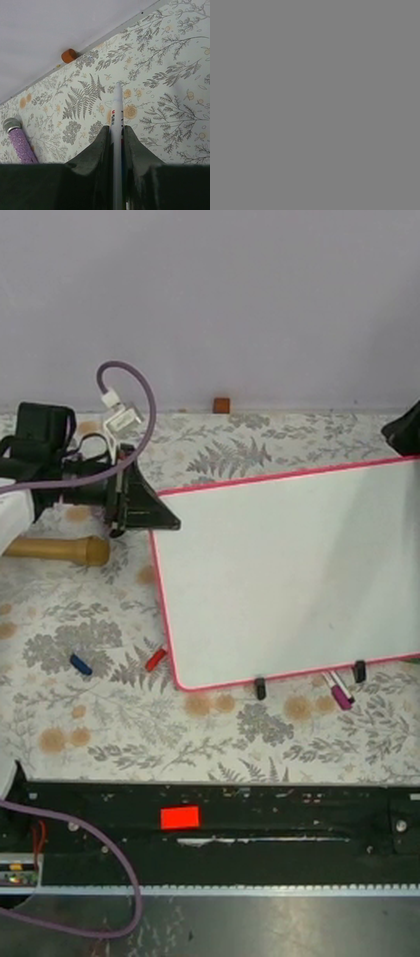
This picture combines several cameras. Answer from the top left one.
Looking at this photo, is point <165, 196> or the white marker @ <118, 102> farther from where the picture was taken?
the white marker @ <118, 102>

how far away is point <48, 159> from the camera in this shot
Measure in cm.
53.2 centimetres

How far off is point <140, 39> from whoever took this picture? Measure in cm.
38.0 centimetres

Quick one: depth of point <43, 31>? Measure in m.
0.416 metres

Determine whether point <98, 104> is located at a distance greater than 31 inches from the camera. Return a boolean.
false

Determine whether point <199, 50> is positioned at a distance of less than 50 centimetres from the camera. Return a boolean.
true

